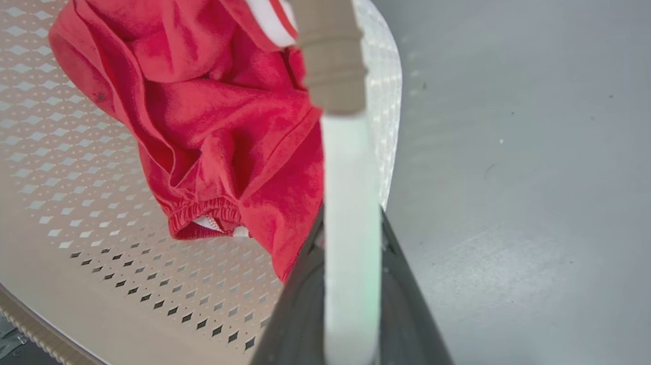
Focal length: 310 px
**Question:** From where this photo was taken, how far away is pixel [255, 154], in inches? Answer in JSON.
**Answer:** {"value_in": 7.7}

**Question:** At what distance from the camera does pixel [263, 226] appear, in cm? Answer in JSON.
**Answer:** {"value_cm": 19.1}

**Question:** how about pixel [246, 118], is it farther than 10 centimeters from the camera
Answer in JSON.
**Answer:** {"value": true}

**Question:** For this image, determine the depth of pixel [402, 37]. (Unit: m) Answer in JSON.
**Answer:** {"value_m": 0.200}

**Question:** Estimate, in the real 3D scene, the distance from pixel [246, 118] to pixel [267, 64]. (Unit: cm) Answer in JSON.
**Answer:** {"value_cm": 3.4}

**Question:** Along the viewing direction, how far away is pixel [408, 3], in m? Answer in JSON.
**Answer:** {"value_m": 0.192}

